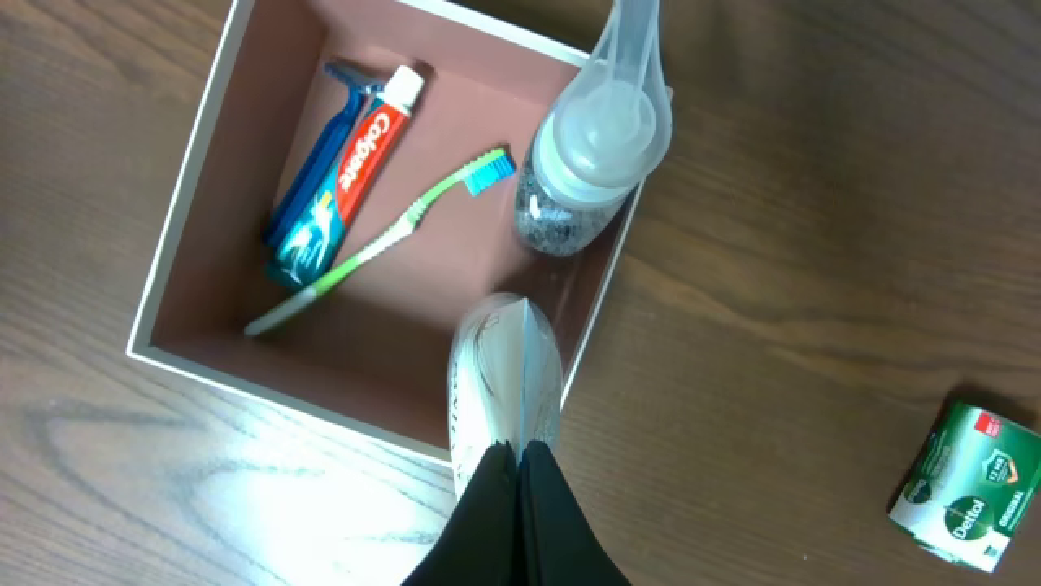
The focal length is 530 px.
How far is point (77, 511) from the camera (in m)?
0.329
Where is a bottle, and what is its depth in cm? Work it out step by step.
Pixel: (597, 148)
Opposite edges: (557, 101), (659, 162)
Size in the image = sqrt((659 - 557)^2 + (162 - 101)^2) = 119 px
Actual size: about 3.5 cm
Distance = focal length * actual size / size in the image = 530 * 3.5 / 119 = 15.6 cm
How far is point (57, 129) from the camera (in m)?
0.311
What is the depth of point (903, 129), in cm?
32.1
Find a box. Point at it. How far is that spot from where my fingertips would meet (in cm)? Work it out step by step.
Where the fingertips would meet: pixel (514, 484), depth: about 9.5 cm
Box: pixel (966, 495), depth: about 30.7 cm
Forward = object depth - fingertip depth = 30.7 - 9.5 = 21.2 cm
Right of the fingertips: about 26.5 cm
Down from the fingertips: about 8.6 cm
Straight-line distance = sqrt(forward^2 + right^2 + down^2) = sqrt(21.2^2 + 26.5^2 + 8.6^2) = 35.0 cm
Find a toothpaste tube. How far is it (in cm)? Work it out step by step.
Pixel: (309, 249)
Opposite edges: (286, 285), (419, 76)
Size in the image = sqrt((419 - 286)^2 + (285 - 76)^2) = 248 px
Actual size: about 14.3 cm
Distance = focal length * actual size / size in the image = 530 * 14.3 / 248 = 30.6 cm
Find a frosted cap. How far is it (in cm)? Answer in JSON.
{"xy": [407, 82], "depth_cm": 29.5}
